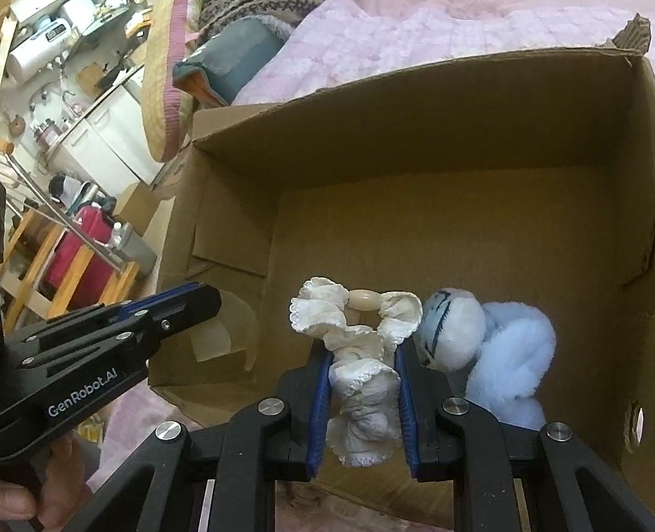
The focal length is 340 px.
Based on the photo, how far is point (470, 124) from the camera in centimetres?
15.9

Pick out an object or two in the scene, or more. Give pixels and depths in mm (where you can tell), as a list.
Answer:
- rice cooker [40,41]
- white frilly cloth [360,355]: 103 mm
- blue plush toy [506,350]: 117 mm

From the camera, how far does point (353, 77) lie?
1.610 feet

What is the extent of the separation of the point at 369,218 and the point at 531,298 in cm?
13.0

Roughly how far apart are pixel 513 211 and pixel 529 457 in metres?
0.169

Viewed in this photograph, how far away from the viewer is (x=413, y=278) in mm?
220

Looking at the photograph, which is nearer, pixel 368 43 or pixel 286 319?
pixel 286 319

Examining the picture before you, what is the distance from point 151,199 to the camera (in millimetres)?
2115

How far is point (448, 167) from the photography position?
0.698ft

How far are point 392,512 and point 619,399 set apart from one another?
130 mm

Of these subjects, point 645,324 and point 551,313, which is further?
point 551,313

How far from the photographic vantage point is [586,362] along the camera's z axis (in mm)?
141

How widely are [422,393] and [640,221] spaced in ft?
0.441

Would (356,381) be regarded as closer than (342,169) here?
Yes

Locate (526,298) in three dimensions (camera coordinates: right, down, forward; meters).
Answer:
(0.116, 0.020, 0.173)

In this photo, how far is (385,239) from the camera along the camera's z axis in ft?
0.783

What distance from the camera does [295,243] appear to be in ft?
0.949

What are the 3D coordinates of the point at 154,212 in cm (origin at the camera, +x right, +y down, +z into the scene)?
(-120.6, -36.0, 210.4)
